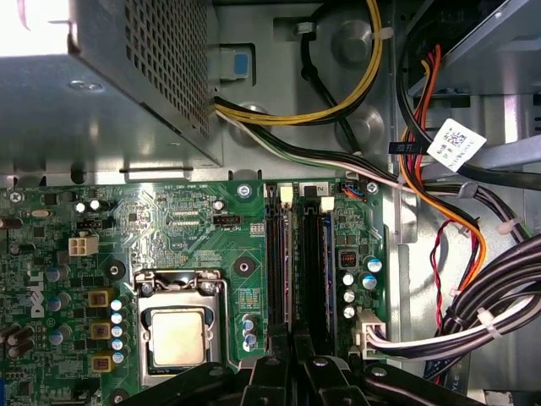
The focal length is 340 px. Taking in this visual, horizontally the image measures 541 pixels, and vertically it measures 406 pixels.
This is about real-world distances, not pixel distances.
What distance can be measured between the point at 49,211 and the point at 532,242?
238 millimetres

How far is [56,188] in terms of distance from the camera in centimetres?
19.3

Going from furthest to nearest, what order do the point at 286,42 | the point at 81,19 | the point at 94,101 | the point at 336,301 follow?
the point at 286,42
the point at 336,301
the point at 94,101
the point at 81,19

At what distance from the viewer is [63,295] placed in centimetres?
19.0

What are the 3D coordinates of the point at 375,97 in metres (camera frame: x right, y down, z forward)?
(0.064, -0.065, 0.199)

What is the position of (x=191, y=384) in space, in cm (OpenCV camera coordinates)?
(-2.3, 5.3, 9.8)

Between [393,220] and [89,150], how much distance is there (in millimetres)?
162

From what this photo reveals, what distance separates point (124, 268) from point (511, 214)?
199mm

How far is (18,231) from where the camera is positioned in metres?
0.19

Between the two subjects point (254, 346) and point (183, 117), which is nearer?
point (183, 117)

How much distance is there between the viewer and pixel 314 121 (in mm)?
169

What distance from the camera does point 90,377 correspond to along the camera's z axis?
19.1 cm

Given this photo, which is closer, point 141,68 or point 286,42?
point 141,68

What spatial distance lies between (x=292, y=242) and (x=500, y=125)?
0.468 ft

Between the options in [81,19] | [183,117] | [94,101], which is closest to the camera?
[81,19]

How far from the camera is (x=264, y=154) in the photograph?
200mm

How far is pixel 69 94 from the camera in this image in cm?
6.8

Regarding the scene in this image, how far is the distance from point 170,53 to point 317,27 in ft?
0.43

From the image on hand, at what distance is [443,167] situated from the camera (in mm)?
150

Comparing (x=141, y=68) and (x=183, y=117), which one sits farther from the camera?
(x=183, y=117)

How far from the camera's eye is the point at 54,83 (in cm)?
6.2

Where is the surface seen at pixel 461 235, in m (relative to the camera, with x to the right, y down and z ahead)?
(0.119, 0.018, 0.205)
